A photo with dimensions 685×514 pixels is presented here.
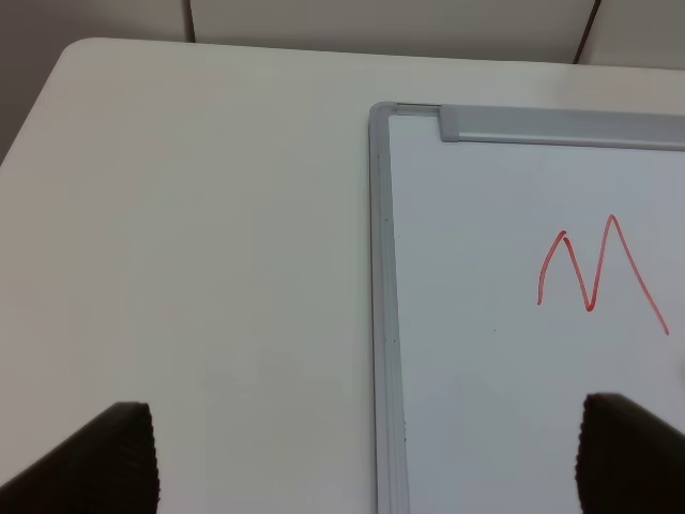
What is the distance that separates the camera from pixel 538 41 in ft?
2.068

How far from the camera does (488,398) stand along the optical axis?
39.3 cm

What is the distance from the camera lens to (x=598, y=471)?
10.7cm

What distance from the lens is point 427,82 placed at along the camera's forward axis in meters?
0.600

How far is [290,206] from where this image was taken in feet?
1.608

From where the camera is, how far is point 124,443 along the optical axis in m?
0.101

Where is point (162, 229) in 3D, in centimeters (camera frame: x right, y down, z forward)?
(-12.8, -1.7, 46.8)

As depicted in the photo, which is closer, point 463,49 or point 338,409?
point 338,409

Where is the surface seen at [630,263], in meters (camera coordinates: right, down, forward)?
(0.207, 0.007, 0.469)

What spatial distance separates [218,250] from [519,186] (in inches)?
9.40

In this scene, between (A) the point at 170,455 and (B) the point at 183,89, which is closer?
(A) the point at 170,455

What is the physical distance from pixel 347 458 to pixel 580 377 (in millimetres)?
155

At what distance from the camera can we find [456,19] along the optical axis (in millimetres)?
616

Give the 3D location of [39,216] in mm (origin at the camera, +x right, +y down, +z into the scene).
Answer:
(-216, -26, 471)

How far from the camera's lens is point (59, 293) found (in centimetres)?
42.8

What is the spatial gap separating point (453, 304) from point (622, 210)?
169 millimetres

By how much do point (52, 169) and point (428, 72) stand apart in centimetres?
33.7

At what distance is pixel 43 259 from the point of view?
44.6cm

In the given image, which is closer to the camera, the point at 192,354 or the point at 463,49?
the point at 192,354

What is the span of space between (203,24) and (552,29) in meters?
0.328

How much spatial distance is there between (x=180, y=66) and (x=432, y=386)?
0.378 m
